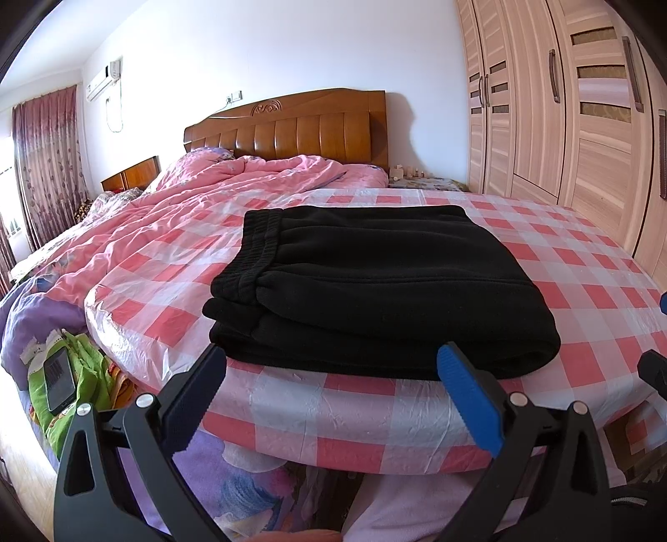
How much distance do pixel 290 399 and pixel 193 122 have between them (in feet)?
8.635

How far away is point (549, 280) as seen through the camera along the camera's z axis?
0.865ft

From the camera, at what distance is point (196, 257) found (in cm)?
40.7

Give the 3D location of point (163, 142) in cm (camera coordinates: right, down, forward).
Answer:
(-180.1, -139.4, 204.4)

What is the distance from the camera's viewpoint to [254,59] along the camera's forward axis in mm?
1496

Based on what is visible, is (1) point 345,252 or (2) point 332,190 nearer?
(1) point 345,252

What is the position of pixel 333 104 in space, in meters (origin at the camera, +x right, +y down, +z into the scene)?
(0.006, -1.190, 1.529)

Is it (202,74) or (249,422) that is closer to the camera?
(249,422)

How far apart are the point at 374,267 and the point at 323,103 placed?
1.782 m

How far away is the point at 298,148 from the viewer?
168.5 cm

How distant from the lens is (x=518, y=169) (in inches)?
34.20

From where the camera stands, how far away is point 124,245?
52.6 cm

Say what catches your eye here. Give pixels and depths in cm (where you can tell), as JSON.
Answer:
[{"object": "elastic waistband", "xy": [257, 246], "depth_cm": 26.9}, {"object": "wooden headboard", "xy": [292, 129], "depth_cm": 164.9}, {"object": "wardrobe", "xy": [584, 125]}, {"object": "pink checked sheet", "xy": [584, 292]}, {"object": "crumpled pink quilt", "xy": [217, 196]}, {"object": "black pants", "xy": [375, 284], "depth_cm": 19.1}]

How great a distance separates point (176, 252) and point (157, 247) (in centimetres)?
6.7

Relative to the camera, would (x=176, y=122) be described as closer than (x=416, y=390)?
No

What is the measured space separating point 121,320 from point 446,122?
201.9 centimetres

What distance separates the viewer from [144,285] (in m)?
0.345

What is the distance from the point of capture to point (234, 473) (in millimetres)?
192
